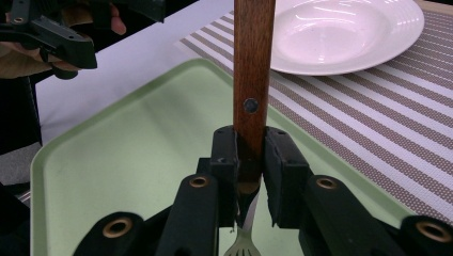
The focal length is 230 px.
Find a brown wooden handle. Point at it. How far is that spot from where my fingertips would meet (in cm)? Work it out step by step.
Where the fingertips would meet: at (244, 141), depth ≈ 11.2 cm
Brown wooden handle: at (253, 11), depth ≈ 7.5 cm
Ahead = object depth − fingertip depth = 7.5 − 11.2 = -3.7 cm
Right of the fingertips ≈ 0.0 cm
Down from the fingertips ≈ -4.4 cm
Straight-line distance = √(ahead² + right² + down²) = √((-3.7)² + 0.0² + (-4.4)²) = 5.7 cm
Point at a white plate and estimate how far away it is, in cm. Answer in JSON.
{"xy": [339, 36], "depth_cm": 31.4}
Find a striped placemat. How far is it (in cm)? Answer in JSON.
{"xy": [375, 112], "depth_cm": 23.3}
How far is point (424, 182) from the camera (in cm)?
18.3
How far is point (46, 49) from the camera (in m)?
0.160
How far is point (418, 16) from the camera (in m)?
0.257
